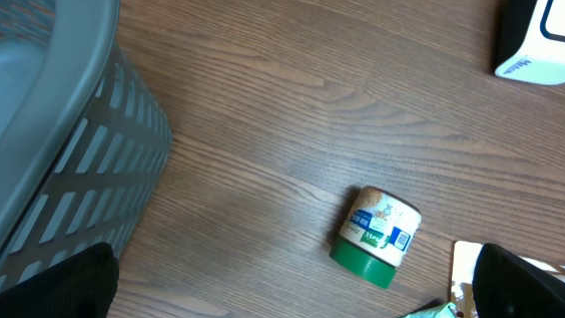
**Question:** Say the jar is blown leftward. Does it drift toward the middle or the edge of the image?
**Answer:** the middle

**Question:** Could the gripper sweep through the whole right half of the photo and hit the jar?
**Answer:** yes

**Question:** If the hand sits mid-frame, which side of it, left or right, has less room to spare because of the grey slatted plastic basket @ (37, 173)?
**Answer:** left

